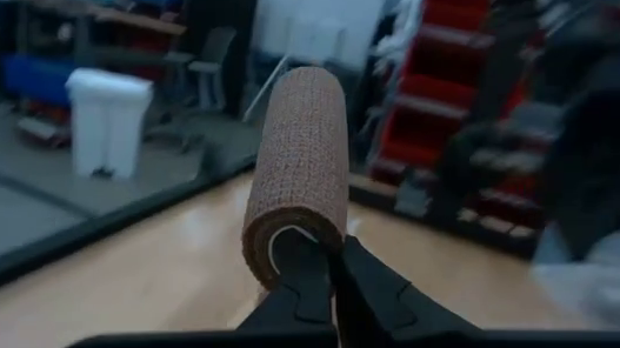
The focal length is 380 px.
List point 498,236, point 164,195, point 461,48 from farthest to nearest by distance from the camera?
point 461,48 → point 498,236 → point 164,195

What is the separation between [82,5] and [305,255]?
3755mm

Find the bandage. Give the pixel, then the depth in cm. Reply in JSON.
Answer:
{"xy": [300, 160], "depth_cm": 11.8}

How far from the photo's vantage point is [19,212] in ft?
6.14

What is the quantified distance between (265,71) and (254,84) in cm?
24.1

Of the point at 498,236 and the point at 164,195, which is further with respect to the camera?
the point at 498,236

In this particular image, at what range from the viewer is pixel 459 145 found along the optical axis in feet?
2.00

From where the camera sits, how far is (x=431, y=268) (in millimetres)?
513

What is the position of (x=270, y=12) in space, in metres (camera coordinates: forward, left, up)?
(5.172, 0.541, 2.171)

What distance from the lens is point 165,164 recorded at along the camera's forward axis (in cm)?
301.5

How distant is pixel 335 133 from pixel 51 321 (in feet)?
0.89

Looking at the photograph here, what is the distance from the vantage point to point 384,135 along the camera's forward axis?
2.04 m

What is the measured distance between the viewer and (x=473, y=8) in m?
1.97

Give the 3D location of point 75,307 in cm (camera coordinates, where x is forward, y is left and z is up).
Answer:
(29.0, 18.5, -10.5)

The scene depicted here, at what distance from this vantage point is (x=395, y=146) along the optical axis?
198.8 cm

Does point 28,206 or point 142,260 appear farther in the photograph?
point 28,206

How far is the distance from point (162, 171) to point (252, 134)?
6.378ft

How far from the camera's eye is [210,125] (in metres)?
4.62
